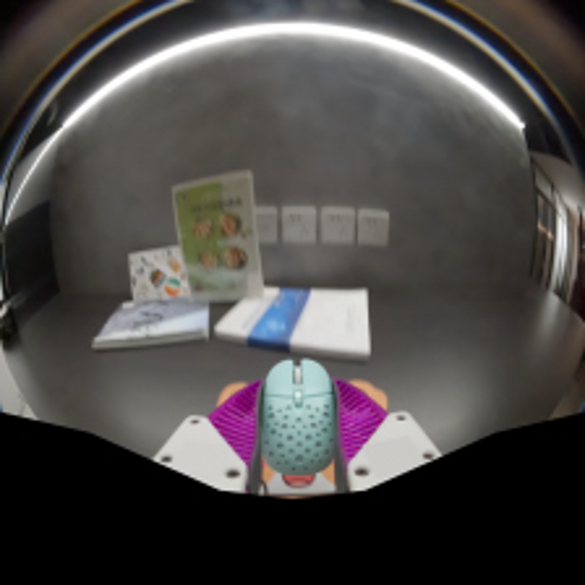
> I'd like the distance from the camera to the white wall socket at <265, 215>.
58.4 centimeters
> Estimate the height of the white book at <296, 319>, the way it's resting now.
3.1 centimeters
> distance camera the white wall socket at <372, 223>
58.7 centimeters
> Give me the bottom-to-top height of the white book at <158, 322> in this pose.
1.9 centimeters
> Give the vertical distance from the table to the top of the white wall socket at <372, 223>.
23.9 centimeters
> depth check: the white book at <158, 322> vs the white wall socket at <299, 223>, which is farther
the white wall socket
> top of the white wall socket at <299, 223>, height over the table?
23.7 centimeters
